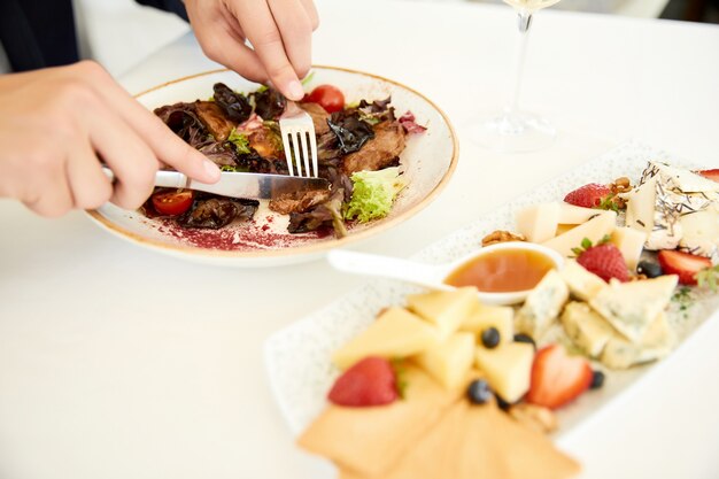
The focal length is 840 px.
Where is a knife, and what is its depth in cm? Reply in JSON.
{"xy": [238, 183], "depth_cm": 59.4}
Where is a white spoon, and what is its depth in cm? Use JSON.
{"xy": [435, 271], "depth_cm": 51.8}
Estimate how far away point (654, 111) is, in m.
0.741
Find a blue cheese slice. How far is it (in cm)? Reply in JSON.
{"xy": [634, 303], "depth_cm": 48.2}
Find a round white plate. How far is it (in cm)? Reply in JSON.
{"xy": [271, 225], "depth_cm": 60.8}
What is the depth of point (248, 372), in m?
0.505
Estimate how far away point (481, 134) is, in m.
0.718
